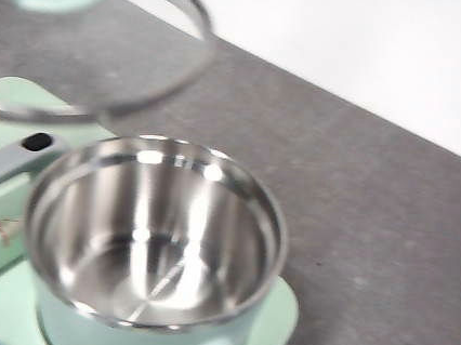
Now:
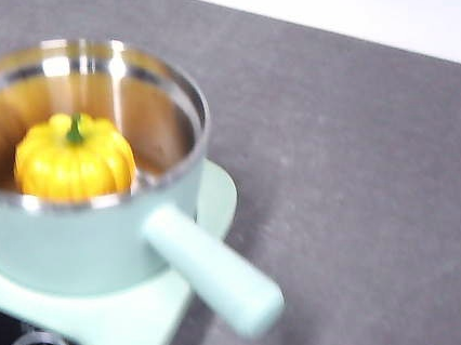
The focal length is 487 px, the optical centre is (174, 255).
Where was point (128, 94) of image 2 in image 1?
[215, 202]
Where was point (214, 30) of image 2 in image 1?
[322, 122]
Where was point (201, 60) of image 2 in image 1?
[301, 150]
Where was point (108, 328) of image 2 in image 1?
out of view
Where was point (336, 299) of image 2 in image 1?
out of view
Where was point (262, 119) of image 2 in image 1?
[347, 229]
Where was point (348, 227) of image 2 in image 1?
out of view
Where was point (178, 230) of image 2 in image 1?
out of view
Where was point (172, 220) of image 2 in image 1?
out of view
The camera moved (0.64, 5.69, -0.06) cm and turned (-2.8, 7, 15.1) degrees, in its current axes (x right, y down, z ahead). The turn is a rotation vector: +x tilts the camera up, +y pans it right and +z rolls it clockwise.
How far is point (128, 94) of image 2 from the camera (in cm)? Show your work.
Match in image 1: (215, 202)
Lens distortion: small
With the camera's turn undone = (215, 202) rotated by (2.8, -7, -15.1) degrees = (138, 177)
Parallax in y = 177 - 94 = 83 px
Pixels from centre = 177 - 255 = -78 px
Depth = (focal length × move down - pixels from centre × move ahead) / parallax = (487 × 5.69 - (-78) × (-0.06)) / 83 = (2771.03 - 4.68) / 83 = 2766.35 / 83 = 33.3 cm
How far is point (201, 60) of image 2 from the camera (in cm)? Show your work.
Match in image 1: (301, 150)
Lens distortion: small
With the camera's turn undone = (301, 150) rotated by (2.8, -7, -15.1) degrees = (207, 106)
Parallax in y = 106 - 60 = 46 px
Pixels from centre = 106 - 255 = -149 px
Depth = (focal length × move down - pixels from centre × move ahead) / parallax = (487 × 5.69 - (-149) × (-0.06)) / 46 = (2771.03 - 8.94) / 46 = 2762.09 / 46 = 60.0 cm
